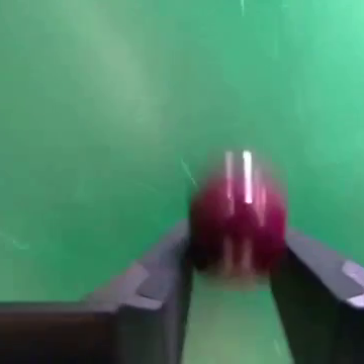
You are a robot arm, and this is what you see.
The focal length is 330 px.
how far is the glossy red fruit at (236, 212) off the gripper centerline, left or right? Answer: Left 3 mm
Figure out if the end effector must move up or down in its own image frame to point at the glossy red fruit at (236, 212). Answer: Up
